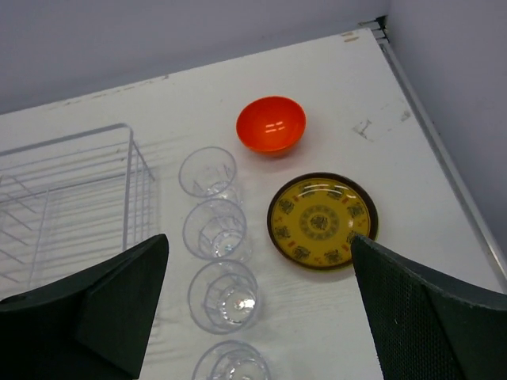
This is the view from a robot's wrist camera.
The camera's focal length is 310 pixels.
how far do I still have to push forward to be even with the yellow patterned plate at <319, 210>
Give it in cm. 19.0cm
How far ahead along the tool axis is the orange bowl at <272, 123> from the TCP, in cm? 35.2cm
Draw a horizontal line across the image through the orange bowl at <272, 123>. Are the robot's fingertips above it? no
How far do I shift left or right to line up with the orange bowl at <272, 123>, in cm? 2.2cm right
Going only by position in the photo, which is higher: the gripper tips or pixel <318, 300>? the gripper tips
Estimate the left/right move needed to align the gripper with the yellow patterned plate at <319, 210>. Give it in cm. 8.7cm right
